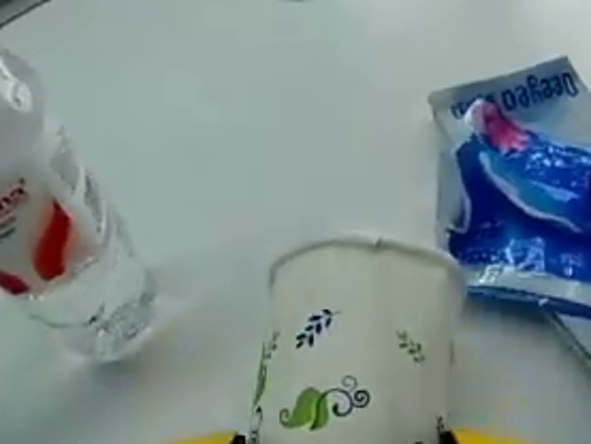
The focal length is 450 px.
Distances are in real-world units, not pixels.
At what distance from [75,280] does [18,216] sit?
1.41 inches

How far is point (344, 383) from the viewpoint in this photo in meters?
0.097

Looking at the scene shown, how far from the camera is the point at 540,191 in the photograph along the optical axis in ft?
0.605

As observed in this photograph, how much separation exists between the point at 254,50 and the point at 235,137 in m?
0.126

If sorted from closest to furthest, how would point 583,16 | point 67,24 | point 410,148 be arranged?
point 410,148 → point 583,16 → point 67,24

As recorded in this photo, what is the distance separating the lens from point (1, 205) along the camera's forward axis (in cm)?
11.6

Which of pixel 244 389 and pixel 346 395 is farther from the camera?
pixel 244 389

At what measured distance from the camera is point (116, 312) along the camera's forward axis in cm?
17.2

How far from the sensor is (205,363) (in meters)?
0.184

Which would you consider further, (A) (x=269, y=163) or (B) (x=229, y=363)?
(A) (x=269, y=163)

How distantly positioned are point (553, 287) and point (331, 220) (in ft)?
0.365

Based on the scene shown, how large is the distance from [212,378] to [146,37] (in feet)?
1.333

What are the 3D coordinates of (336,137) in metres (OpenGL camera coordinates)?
(0.024, 0.051, -0.268)

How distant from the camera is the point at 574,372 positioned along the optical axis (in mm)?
147

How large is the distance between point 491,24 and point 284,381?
0.369 m

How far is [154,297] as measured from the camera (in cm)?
20.6

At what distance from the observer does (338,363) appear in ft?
0.326

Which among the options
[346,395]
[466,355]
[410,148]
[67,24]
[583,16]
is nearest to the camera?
[346,395]

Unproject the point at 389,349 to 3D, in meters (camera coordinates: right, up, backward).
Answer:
(0.021, -0.029, -0.100)

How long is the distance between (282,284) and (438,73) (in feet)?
0.802

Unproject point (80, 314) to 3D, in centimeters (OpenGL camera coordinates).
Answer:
(-8.5, -3.5, -16.0)

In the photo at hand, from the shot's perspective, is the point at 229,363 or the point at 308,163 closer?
the point at 229,363

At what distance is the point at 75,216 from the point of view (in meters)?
0.139
